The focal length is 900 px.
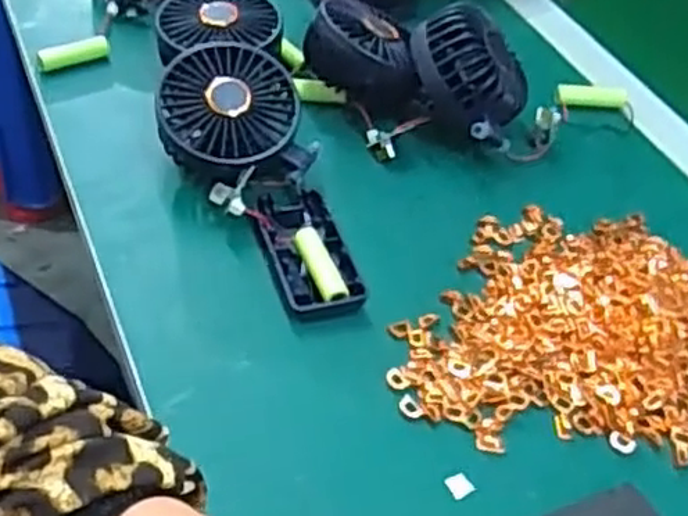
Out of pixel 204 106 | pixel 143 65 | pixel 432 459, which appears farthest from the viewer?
pixel 143 65

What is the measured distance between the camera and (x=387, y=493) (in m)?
0.429

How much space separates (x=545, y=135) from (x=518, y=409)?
0.222 metres

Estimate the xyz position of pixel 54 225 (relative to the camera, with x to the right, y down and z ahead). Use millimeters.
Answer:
(-475, -54, 1454)

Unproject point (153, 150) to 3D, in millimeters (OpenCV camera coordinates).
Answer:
(-125, -70, 582)

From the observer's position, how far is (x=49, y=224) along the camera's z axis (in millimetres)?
1456

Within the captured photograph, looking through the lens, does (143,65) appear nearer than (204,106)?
No

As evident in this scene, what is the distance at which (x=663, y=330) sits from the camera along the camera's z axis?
50.1cm

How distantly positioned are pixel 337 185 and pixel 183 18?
16.9 centimetres

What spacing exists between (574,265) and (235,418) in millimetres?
224

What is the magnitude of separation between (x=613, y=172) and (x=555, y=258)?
101 mm

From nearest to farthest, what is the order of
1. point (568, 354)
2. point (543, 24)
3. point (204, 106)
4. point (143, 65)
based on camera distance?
point (568, 354) → point (204, 106) → point (143, 65) → point (543, 24)

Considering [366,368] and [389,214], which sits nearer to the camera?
[366,368]

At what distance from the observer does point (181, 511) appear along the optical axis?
27.7cm

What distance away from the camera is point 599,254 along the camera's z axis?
1.780 feet

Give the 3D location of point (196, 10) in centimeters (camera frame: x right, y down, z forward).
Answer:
(-10.3, -17.3, 62.2)

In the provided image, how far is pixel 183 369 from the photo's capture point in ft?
1.515

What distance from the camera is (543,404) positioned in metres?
0.466

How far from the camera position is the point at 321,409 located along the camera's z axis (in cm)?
45.1

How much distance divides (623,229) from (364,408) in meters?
0.217

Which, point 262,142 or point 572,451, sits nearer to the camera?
point 572,451

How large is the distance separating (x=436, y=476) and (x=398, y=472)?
1.8cm

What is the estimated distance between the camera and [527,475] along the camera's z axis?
43.9cm
